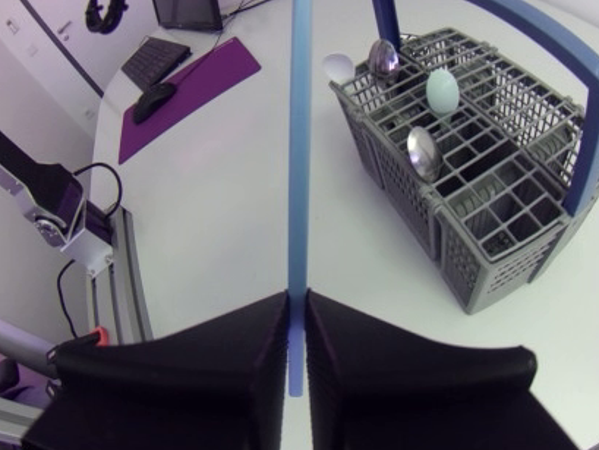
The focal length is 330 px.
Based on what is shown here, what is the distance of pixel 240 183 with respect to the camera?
1.426ft

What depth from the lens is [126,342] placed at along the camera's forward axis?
0.32m

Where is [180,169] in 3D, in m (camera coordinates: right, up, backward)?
(-0.191, 0.089, -0.508)

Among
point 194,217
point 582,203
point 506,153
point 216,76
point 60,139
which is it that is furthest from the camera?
point 60,139

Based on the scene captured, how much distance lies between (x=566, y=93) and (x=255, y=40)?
0.63 metres

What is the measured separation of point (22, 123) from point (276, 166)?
7.273 ft

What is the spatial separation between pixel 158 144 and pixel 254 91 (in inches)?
8.18

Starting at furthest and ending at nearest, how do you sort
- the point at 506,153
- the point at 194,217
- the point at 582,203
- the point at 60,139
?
the point at 60,139
the point at 194,217
the point at 506,153
the point at 582,203

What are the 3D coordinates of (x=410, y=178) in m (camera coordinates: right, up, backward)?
(0.074, 0.031, -0.212)

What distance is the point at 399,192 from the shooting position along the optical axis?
0.919 ft

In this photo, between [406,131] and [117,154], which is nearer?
[406,131]

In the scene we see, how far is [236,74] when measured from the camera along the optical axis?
1.989ft

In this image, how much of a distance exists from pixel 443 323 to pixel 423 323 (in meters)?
0.02

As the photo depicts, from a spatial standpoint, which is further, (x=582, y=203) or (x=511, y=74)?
(x=511, y=74)

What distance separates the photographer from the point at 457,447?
0.110 ft

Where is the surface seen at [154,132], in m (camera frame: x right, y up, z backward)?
(-0.295, 0.185, -0.614)

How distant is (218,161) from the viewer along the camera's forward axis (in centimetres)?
47.9

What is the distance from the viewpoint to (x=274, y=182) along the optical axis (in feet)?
1.35

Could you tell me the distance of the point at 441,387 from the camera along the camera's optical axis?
0.04 m

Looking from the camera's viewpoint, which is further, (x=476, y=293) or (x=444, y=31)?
(x=444, y=31)

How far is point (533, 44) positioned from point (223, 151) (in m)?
0.53

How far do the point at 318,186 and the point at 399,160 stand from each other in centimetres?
17.4

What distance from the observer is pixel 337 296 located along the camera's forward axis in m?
0.31
